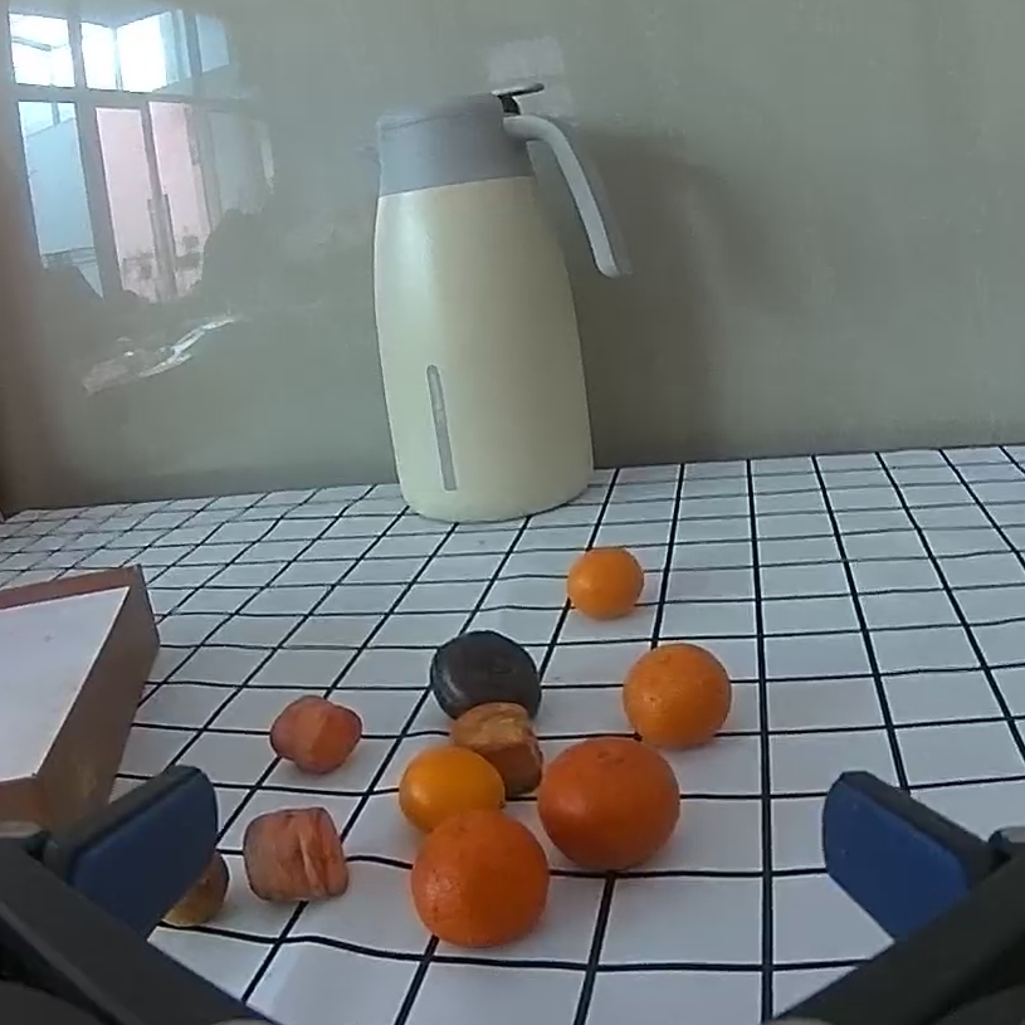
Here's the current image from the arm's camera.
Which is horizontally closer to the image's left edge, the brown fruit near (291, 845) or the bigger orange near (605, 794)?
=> the brown fruit
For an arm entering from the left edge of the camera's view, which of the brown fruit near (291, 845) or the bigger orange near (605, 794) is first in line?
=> the brown fruit
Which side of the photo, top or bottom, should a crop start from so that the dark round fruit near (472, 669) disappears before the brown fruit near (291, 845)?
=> top
